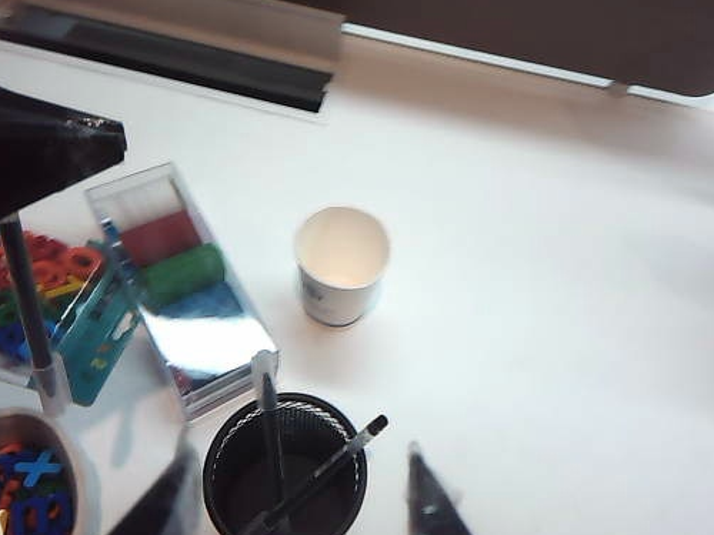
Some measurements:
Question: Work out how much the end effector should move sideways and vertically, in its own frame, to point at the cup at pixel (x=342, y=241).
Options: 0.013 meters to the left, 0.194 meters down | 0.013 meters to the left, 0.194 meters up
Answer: 0.013 meters to the left, 0.194 meters down

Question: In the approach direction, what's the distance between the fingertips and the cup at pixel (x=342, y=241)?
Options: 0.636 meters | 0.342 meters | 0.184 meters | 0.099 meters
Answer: 0.342 meters

